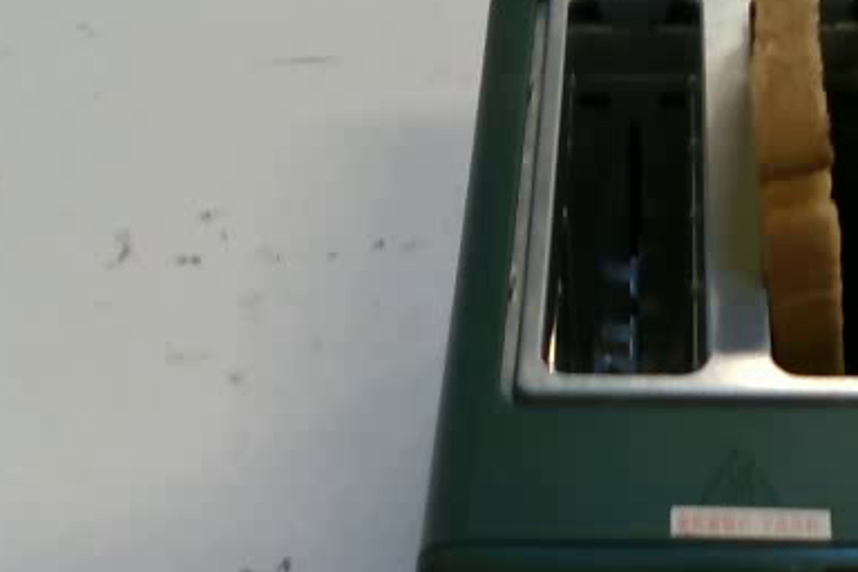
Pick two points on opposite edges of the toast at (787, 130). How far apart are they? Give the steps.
Actual size ≈ 1.6 cm
Edge pixels: (753, 133), (831, 128)
Size in pixels = sqrt((831 - 753)^2 + (133 - 128)^2) = 78 px
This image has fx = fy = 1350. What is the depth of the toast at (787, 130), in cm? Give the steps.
Depth = focal length * actual size / size in pixels = 1350 * 1.6 / 78 = 27.7 cm
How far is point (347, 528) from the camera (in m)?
0.461
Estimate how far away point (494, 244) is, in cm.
30.7
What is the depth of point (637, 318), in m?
0.409
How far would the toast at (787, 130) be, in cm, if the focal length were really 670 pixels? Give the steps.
Depth = focal length * actual size / size in pixels = 670 * 1.6 / 78 = 13.7 cm
